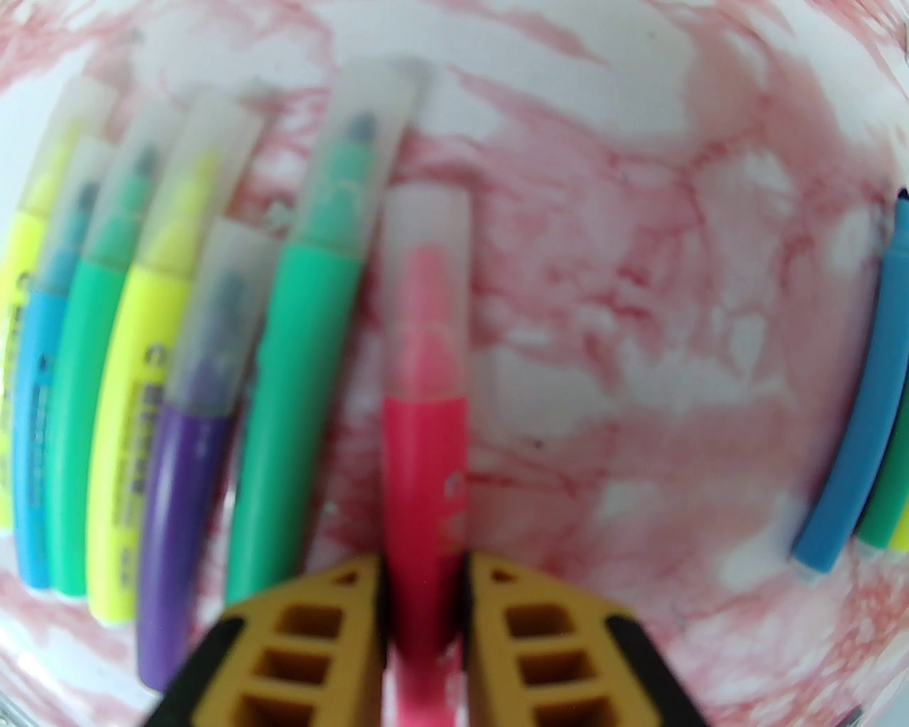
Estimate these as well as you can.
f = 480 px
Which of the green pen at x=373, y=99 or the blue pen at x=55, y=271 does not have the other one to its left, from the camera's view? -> the blue pen
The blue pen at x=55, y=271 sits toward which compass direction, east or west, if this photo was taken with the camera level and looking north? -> west
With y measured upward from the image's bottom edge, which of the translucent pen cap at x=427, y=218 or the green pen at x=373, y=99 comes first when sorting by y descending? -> the green pen
